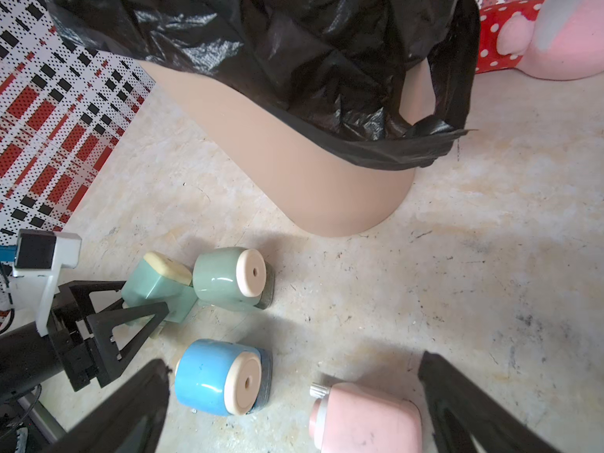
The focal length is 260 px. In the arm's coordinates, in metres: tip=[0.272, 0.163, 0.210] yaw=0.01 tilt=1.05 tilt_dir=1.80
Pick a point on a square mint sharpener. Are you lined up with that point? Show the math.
Square mint sharpener: at (155, 282)
Spot straight below the gripper: (355, 390)
Offset right in the image ≈ -0.228 m
Offset up in the image ≈ 0.107 m
Image right, in the arm's axes = (cos(yaw), sin(yaw)) = (cos(0.01), sin(0.01)) = (1.000, 0.010)
Image up, in the arm's axes = (-sin(yaw), cos(yaw)) = (-0.010, 1.000)
Move = offset right · image right + offset up · image up = -0.228 · (1.000, 0.010) + 0.107 · (-0.010, 1.000) = (-0.229, 0.105) m
Target = tip + move = (0.272, 0.163) + (-0.229, 0.105) = (0.043, 0.268) m
Length of the move = √((-0.229)² + 0.105²) = 0.252 m
Lined up (within 0.02 m)? 0.252 ≥ 0.02, so no
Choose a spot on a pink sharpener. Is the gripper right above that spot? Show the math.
Pink sharpener: at (365, 425)
Spot straight below the gripper: (355, 390)
Offset right in the image ≈ 0.005 m
Offset up in the image ≈ -0.020 m
Image right, in the arm's axes = (cos(yaw), sin(yaw)) = (cos(0.01), sin(0.01)) = (1.000, 0.010)
Image up, in the arm's axes = (-sin(yaw), cos(yaw)) = (-0.010, 1.000)
Move = offset right · image right + offset up · image up = 0.005 · (1.000, 0.010) + (-0.020) · (-0.010, 1.000) = (0.005, -0.020) m
Target = tip + move = (0.272, 0.163) + (0.005, -0.020) = (0.277, 0.143) m
Length of the move = √(0.005² + (-0.020)²) = 0.021 m
Lined up (within 0.02 m)? 0.021 ≥ 0.02, so no
